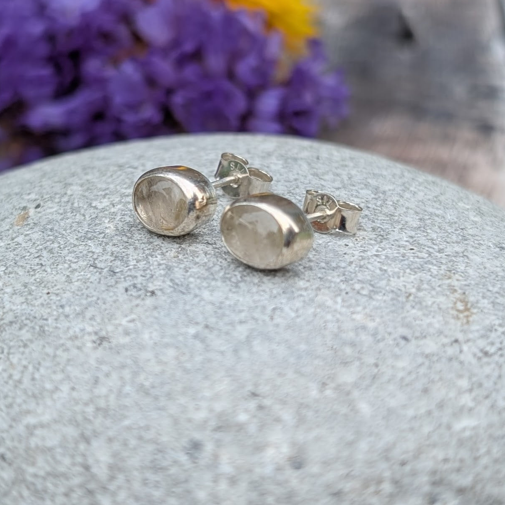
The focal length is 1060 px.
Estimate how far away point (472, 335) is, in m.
0.089
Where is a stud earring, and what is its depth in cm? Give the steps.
Pixel: (282, 226)
Edges: (222, 238), (361, 212)
Size in pixels = sqrt((361 - 222)^2 + (238 - 212)^2) = 141 px
Actual size: about 1.3 cm
Distance from the camera = focal length * actual size / size in pixels = 1060 * 1.3 / 141 = 9.8 cm
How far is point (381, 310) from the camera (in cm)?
9.1
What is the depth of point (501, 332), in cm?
8.9
